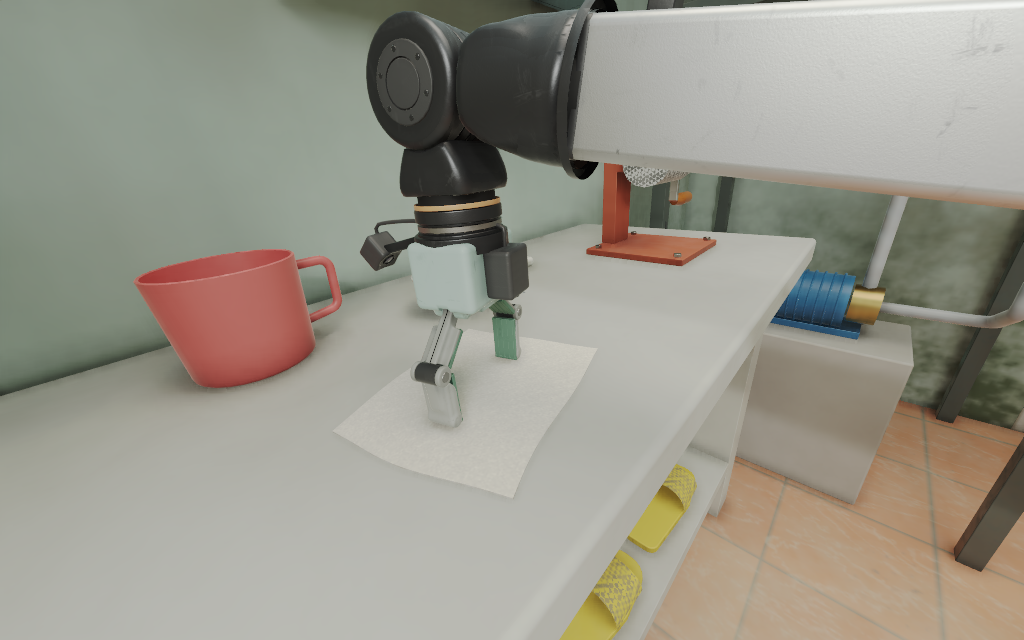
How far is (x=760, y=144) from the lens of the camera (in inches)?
5.79

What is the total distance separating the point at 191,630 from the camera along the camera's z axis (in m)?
0.164

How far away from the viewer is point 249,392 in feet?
1.135

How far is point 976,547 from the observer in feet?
2.680

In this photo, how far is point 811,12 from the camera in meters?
0.127

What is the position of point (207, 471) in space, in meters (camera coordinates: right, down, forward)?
(-0.214, 0.106, 0.255)

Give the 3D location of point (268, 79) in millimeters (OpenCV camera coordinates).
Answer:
(-324, -320, 482)

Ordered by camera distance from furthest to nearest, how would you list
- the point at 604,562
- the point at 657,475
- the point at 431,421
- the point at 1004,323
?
the point at 1004,323 → the point at 431,421 → the point at 657,475 → the point at 604,562

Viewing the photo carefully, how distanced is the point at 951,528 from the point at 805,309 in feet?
2.139

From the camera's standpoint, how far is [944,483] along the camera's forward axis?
1.039 meters

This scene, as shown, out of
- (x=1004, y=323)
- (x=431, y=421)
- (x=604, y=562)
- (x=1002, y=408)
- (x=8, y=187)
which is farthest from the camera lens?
(x=1002, y=408)

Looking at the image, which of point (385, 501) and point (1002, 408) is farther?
point (1002, 408)

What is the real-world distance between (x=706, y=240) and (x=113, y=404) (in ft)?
2.902

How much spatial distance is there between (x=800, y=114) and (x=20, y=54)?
63.8cm

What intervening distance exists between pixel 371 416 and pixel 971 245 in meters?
1.789

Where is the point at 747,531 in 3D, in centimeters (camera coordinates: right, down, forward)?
(61.9, 55.6, 95.2)

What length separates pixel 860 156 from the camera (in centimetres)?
13.5

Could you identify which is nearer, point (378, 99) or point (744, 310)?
point (378, 99)

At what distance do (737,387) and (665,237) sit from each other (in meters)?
0.388

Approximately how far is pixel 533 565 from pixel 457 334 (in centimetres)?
14.7

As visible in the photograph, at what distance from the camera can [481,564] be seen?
0.596ft

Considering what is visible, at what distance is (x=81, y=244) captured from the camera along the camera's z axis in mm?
398

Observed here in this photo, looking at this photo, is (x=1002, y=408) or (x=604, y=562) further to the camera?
(x=1002, y=408)
